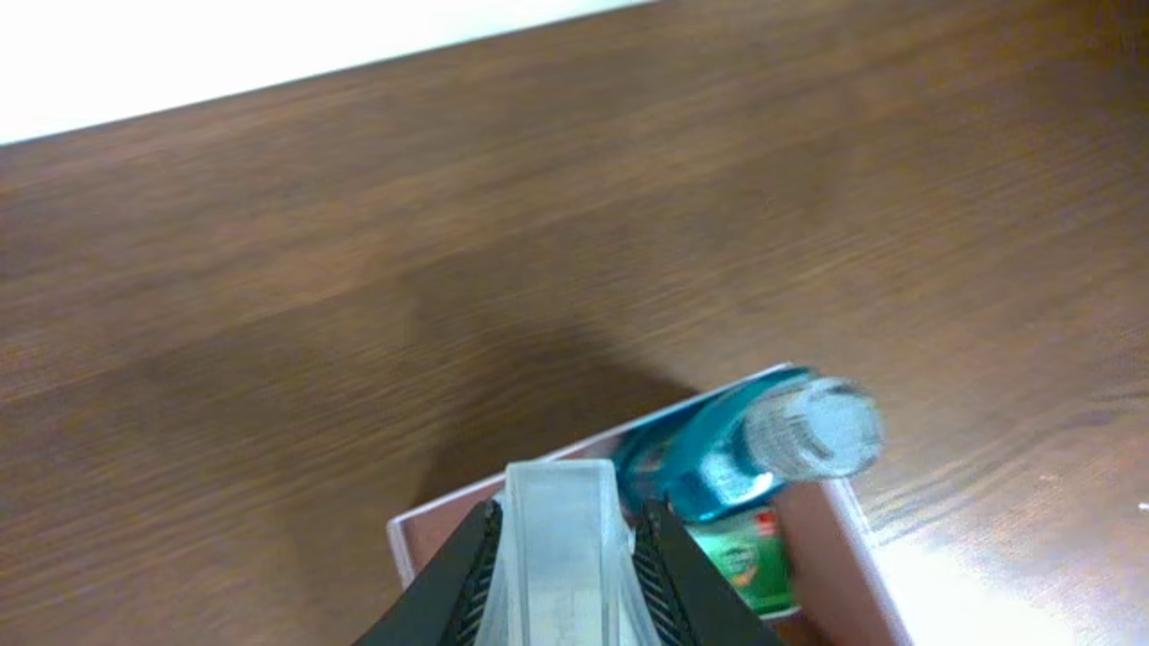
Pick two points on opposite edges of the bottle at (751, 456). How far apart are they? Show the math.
Physical size ≈ 4.3 cm
Edges: (729, 390), (766, 499)
Size in the image = √((766 − 729)² + (499 − 390)²) = 115 px
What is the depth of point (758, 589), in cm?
30.6
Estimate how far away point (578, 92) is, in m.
0.41
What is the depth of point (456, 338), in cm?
34.8
